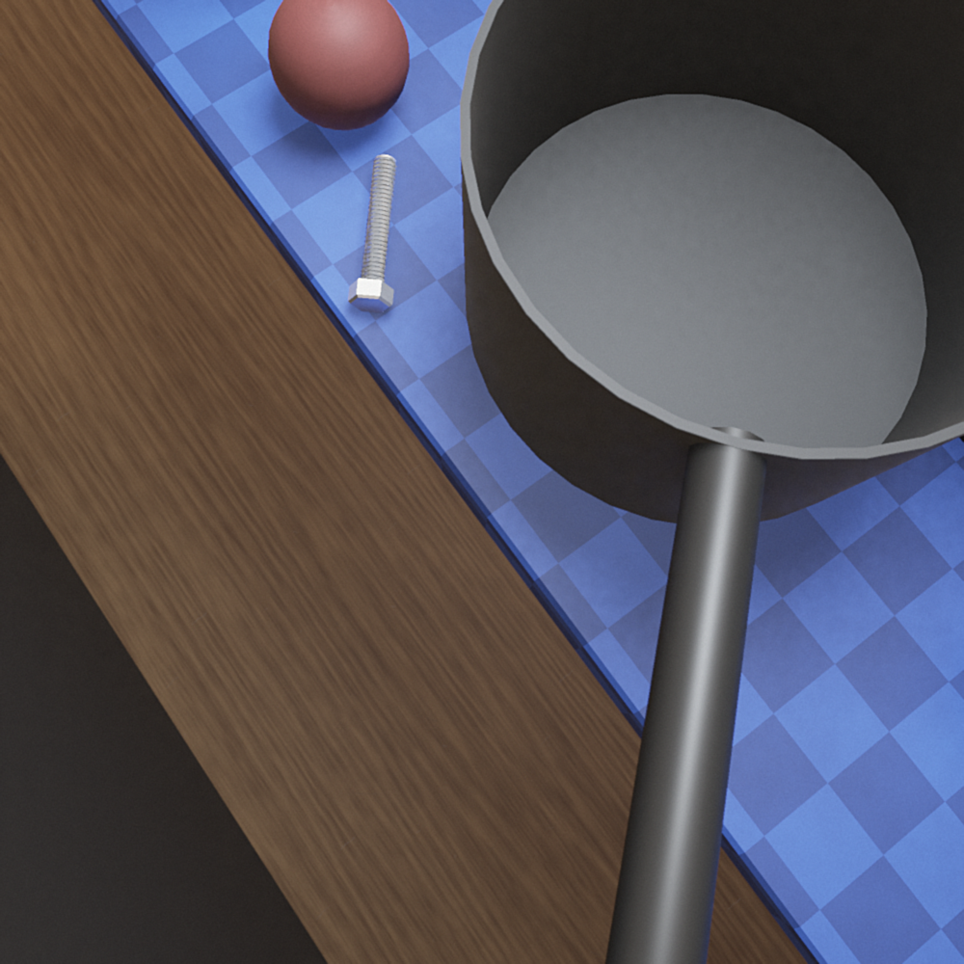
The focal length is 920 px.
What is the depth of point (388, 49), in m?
0.352
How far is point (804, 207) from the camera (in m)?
0.387
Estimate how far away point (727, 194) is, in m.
0.388
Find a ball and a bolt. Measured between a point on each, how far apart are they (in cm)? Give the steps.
Ball: at (338, 60), depth: about 34.5 cm
Bolt: at (376, 241), depth: about 36.9 cm
Offset in the image plane: about 6.3 cm
Depth offset = 36.9 - 34.5 = 2.4 cm
Straight-line distance = sqrt(offset in the image plane^2 + depth offset^2) = sqrt(6.3^2 + 2.4^2) = 6.7 cm
